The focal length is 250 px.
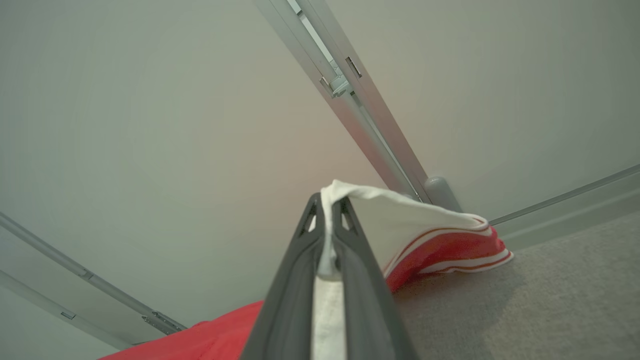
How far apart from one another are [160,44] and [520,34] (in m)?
0.456

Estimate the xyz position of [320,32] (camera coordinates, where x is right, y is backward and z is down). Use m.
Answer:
(0.003, -0.294, -0.180)

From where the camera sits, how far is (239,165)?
42.2 cm

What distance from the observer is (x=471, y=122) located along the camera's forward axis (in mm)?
339

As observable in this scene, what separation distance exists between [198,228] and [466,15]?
23.32 inches

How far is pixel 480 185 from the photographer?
39.5 cm

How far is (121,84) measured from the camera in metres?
0.372

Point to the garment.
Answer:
[400,219]

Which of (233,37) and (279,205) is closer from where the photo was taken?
(233,37)

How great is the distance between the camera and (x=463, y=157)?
1.223 feet

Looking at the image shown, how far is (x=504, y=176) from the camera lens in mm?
377

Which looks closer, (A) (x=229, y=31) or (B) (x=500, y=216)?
(A) (x=229, y=31)

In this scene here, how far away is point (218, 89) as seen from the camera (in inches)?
13.95

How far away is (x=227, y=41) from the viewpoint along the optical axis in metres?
0.319

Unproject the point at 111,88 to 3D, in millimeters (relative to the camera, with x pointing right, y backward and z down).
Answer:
(-331, -379, -147)

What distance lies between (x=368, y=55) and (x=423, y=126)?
128 mm

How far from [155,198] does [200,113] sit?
0.247 metres
